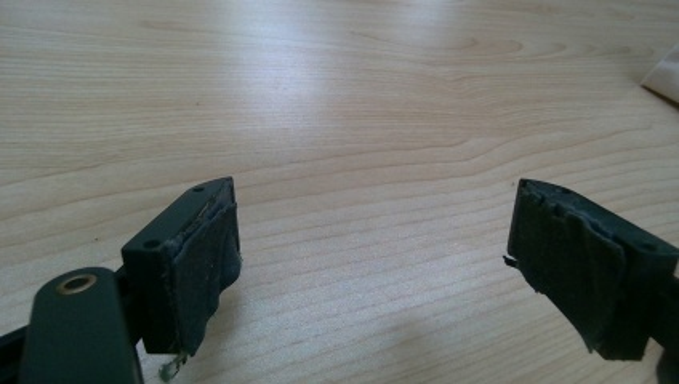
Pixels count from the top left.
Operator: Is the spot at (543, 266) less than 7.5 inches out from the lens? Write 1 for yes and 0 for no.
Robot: 1
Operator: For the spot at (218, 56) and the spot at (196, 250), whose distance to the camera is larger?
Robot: spot at (218, 56)
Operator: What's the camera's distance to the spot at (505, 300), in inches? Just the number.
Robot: 5.1
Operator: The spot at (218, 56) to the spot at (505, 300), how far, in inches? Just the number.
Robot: 6.6
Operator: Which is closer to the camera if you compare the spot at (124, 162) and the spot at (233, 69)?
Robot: spot at (124, 162)
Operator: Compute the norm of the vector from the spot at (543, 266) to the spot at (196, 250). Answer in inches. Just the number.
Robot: 3.1
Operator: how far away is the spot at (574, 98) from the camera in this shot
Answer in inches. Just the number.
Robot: 9.2
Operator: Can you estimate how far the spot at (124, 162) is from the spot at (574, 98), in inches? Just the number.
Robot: 10.5
